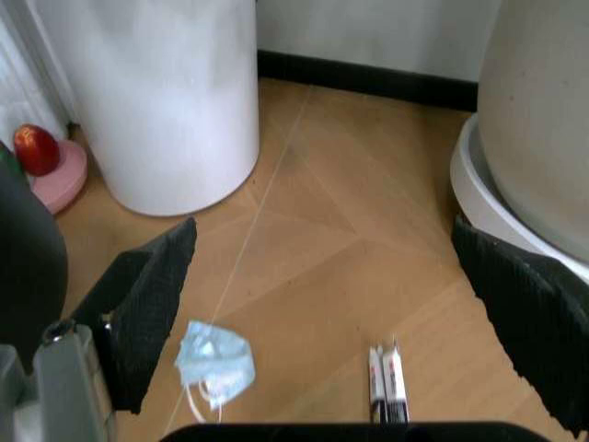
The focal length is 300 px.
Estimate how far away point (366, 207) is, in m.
0.60
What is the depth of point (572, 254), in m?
0.40
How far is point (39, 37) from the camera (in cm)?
63.6
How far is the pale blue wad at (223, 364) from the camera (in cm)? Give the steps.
Actual size ≈ 10.7 cm
Edges: (179, 376), (253, 357)
Apparent size = √((253 − 179)² + (376 − 357)²) = 76 px
Distance = focal length × actual size / apparent size = 300 × 10.7 / 76 = 42.2 cm
